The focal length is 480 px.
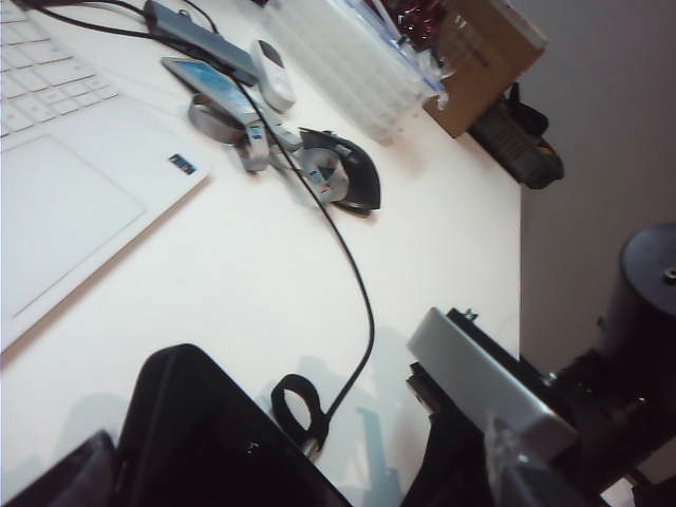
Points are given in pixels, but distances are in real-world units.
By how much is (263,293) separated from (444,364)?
0.331 feet

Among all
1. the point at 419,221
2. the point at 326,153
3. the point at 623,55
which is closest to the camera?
the point at 326,153

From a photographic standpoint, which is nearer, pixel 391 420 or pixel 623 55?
pixel 391 420

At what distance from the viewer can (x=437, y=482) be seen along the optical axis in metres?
0.20

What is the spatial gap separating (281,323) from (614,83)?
801 millimetres

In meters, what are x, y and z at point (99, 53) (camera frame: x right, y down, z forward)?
(-0.128, -0.105, 0.250)

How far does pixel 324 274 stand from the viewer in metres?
0.27

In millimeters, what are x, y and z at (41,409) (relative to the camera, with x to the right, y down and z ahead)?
(-88, 45, 139)

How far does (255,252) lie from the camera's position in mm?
240

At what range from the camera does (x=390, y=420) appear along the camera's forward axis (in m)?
0.23

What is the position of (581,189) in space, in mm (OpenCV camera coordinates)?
(433, -120, 891)

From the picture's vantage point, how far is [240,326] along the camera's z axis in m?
0.21

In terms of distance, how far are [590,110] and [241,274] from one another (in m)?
0.79

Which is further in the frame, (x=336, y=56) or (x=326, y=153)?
(x=336, y=56)

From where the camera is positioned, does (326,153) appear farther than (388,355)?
Yes

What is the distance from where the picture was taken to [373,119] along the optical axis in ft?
1.33

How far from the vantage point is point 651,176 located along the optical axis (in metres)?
0.86

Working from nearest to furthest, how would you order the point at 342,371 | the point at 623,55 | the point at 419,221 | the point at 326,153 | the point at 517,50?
the point at 342,371 → the point at 326,153 → the point at 419,221 → the point at 517,50 → the point at 623,55

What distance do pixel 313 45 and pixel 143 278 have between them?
11.08 inches

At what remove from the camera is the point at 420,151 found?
1.599ft

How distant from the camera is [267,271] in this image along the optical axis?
0.24 m

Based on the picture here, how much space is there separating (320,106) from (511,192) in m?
0.35

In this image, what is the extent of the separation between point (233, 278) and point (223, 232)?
0.086 feet
